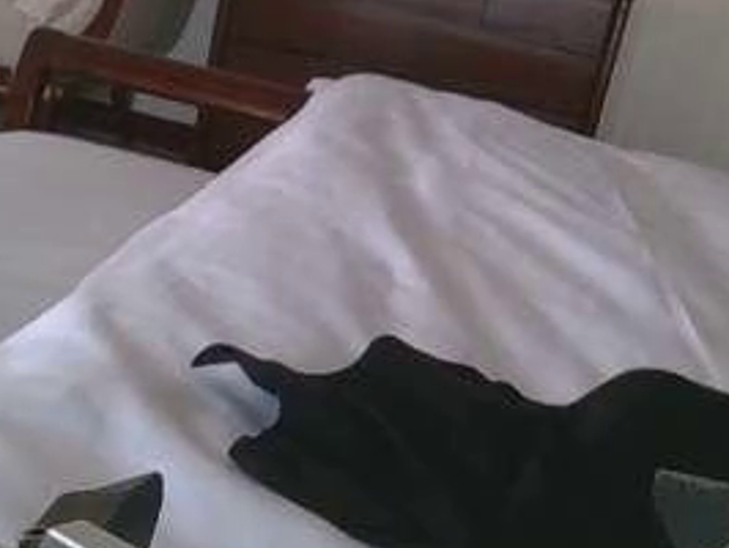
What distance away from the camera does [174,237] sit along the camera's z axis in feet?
2.551

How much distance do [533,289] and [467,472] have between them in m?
0.349

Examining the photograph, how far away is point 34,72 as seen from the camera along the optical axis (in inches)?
67.14

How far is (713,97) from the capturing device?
3.533 m

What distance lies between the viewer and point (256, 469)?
0.421m

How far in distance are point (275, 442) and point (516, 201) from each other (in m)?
0.632

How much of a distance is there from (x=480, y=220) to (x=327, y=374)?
0.442m

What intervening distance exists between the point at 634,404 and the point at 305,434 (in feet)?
0.682

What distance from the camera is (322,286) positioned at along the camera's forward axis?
670mm

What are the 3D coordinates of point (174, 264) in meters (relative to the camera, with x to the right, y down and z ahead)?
(-0.121, -0.006, 0.687)

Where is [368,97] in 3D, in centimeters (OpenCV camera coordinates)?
(0.6, -24.8, 151.4)

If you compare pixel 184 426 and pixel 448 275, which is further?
pixel 448 275

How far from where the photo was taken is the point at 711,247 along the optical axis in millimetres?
1072

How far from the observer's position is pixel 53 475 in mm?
391

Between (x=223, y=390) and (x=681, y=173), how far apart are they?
42.35 inches

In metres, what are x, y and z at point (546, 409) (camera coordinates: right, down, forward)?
(0.096, 0.071, 0.574)

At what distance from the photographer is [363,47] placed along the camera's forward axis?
3.130 metres

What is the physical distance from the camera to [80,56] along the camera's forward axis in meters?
1.712

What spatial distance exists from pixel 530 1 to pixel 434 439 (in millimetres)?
2744
